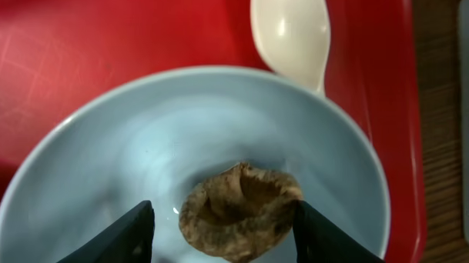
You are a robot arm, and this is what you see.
end effector lateral offset to the light blue bowl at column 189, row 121 (millimeters): left: 15
approach-axis distance from the fingertips to the light blue bowl (millimeters): 28
Own-frame vertical fingertip shift toward the light blue bowl: up
